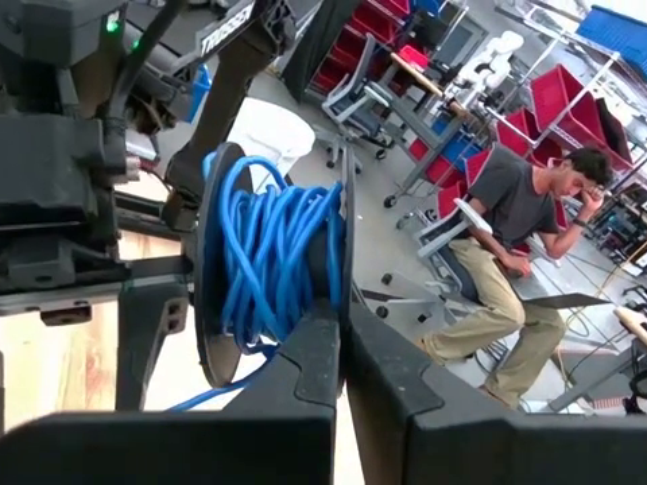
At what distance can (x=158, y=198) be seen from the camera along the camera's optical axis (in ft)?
2.489

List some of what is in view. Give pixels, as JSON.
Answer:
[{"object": "coiled cords", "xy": [268, 256]}]

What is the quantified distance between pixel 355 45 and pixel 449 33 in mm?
1007

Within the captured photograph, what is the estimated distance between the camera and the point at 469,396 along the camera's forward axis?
0.208ft

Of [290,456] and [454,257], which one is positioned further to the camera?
[454,257]

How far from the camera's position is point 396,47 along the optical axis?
4.165 metres

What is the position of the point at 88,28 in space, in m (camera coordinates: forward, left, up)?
(0.167, 0.093, 0.085)

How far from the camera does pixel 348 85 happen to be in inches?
144.78

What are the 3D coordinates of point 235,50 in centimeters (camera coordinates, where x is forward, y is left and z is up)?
(51.7, 10.7, 23.0)

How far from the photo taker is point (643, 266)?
4.499 meters

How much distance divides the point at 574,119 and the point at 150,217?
294.8 centimetres

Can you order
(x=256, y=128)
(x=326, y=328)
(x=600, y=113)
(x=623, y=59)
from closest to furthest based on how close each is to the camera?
(x=326, y=328) < (x=256, y=128) < (x=623, y=59) < (x=600, y=113)

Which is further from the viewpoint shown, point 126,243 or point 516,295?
point 516,295

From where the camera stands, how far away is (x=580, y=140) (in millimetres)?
2974

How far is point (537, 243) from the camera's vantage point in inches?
99.51

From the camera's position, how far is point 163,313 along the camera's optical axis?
0.171 metres

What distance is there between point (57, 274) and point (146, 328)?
42 mm

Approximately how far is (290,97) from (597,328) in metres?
3.409
